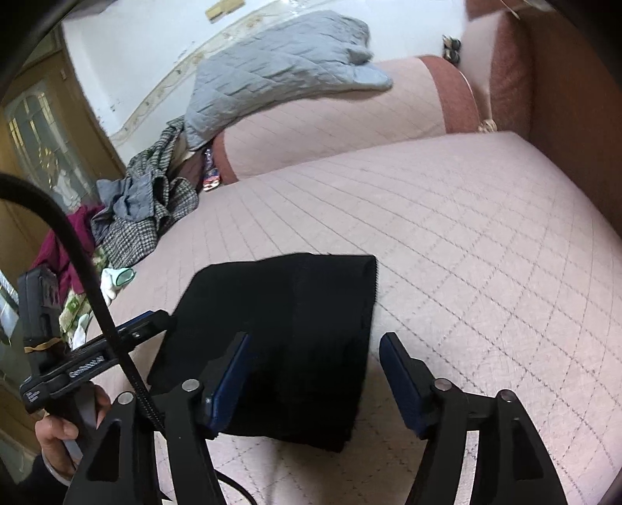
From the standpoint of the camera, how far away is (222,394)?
0.237ft

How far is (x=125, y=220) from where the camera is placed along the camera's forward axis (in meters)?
0.534

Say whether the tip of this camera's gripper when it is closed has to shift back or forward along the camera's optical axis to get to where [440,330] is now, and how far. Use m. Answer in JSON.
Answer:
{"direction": "forward", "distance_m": 0.029}

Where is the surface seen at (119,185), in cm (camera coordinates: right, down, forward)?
(-67.6, -31.4, 59.3)

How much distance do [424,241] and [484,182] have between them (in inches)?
6.32

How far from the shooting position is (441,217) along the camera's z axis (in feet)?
0.795

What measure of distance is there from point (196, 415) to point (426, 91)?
64.5cm

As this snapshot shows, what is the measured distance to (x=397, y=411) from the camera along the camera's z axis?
0.432ft

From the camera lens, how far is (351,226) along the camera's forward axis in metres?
0.292

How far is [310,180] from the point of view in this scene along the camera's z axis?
449 mm

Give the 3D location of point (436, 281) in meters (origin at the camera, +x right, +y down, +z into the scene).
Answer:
(0.110, 0.007, 0.190)

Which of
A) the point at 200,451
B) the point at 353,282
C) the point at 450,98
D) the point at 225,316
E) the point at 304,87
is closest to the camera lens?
the point at 200,451

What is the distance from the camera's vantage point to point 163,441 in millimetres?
162

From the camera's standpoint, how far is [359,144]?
1.718 ft

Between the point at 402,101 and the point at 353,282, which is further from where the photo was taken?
the point at 402,101

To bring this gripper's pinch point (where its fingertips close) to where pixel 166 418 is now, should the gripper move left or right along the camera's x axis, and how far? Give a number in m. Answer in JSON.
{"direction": "left", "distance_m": 0.046}

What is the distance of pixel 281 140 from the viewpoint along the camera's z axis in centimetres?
57.7

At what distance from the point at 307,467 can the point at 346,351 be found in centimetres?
8.9

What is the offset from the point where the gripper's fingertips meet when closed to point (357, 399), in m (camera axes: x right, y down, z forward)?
(0.029, 0.045, 0.010)

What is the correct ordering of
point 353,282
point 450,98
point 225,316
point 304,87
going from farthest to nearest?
point 304,87, point 450,98, point 225,316, point 353,282

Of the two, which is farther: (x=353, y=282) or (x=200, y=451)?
(x=353, y=282)

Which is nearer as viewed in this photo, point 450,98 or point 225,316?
point 225,316

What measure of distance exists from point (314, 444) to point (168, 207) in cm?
76.1

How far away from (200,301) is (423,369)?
8.06 inches

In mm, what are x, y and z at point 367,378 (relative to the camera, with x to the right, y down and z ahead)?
(40, 75, 158)

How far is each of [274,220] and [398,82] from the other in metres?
0.447

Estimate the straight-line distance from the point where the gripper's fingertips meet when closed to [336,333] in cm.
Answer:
2.4
